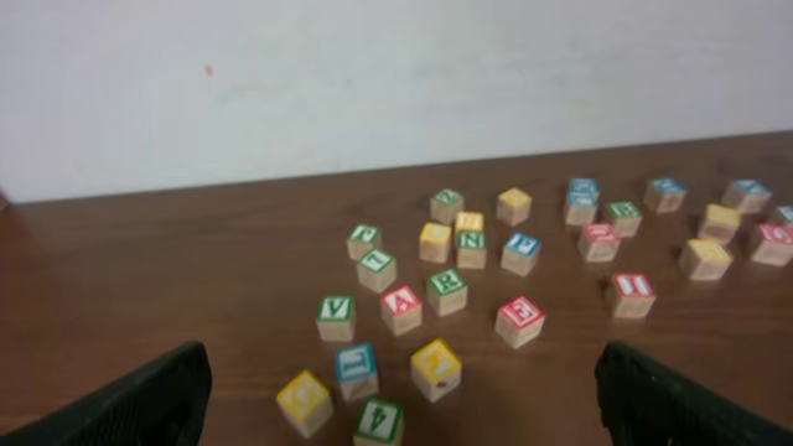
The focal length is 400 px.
Advance the TCP 300 millimetres along its approach direction: would it remain short of the green block seen at (378, 419)? Yes or no?
Answer:
No.
Approach-axis distance from fingertips to the yellow block seen at (436, 361), please.
Answer:
173 millimetres.
In the hand cam, gripper up or down to aim squarely at the green block seen at (378, 419)?
Answer:
Down.
Horizontally speaking, is the green block seen at (378, 419) right of the tool tip? Yes or no?
Answer:
No.
